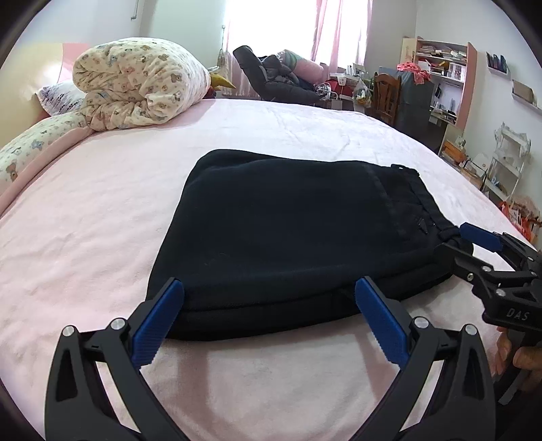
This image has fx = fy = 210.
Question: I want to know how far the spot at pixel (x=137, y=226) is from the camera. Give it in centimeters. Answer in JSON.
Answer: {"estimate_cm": 18.7}

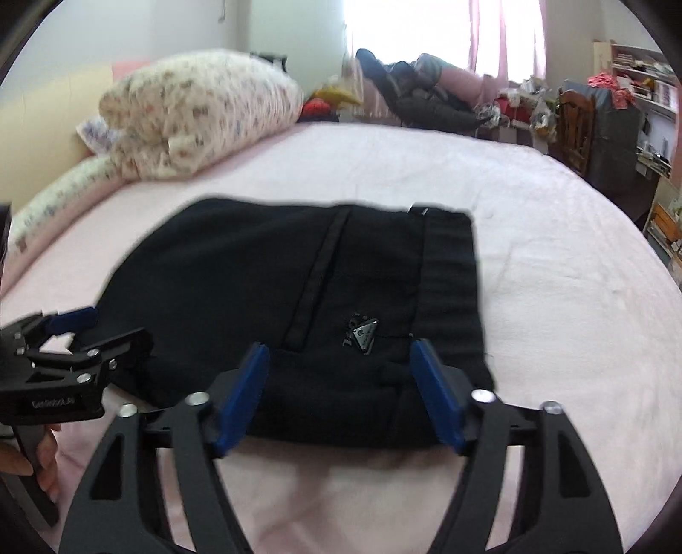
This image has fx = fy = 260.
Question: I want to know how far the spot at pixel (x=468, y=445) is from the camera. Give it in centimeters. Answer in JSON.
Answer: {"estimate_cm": 5.4}

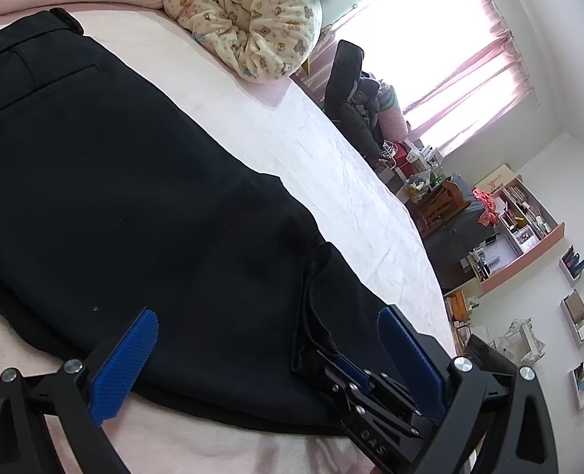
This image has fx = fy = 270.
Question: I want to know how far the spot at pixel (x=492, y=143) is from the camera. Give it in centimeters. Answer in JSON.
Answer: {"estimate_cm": 210.1}

